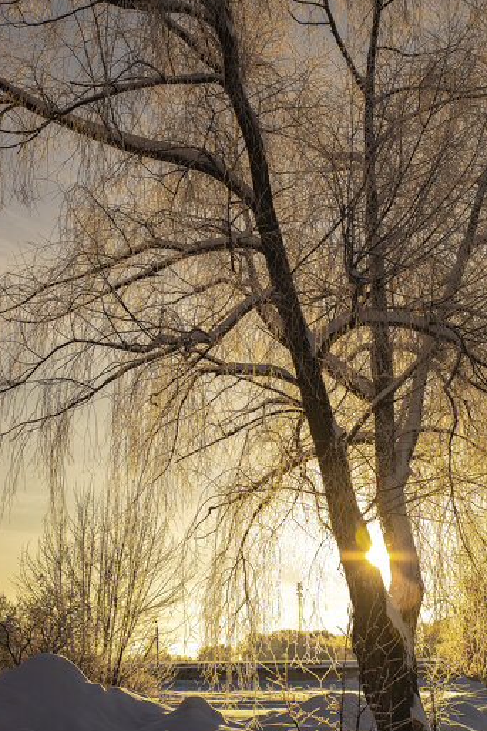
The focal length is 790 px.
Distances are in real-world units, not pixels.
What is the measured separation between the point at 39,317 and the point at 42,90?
1488 mm

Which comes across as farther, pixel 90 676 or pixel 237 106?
pixel 90 676

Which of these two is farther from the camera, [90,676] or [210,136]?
[90,676]

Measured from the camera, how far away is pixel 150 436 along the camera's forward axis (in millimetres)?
5850

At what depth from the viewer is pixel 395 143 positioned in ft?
18.1

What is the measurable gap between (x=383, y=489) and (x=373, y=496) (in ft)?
0.51

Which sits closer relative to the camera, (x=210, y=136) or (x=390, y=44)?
(x=210, y=136)

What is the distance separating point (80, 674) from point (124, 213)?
767cm

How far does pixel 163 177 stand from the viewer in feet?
18.0

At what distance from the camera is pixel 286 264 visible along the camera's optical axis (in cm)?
555

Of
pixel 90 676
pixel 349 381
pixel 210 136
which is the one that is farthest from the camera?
pixel 90 676

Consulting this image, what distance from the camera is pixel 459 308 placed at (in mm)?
5488

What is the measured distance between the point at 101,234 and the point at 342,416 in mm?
2506

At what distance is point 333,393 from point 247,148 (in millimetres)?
2220

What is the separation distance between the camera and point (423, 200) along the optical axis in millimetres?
5171

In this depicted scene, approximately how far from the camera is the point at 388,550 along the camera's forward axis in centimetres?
672

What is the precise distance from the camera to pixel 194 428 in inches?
232

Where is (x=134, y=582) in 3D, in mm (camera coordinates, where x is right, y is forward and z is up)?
(-2352, 16991, -4675)

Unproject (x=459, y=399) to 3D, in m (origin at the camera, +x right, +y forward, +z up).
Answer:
(1.72, 6.23, -0.27)

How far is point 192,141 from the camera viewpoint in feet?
17.3

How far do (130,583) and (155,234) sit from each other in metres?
12.8

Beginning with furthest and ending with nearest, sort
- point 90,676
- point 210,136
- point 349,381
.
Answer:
point 90,676 > point 349,381 > point 210,136

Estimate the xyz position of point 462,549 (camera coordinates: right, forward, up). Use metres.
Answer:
(1.75, 6.17, -1.47)
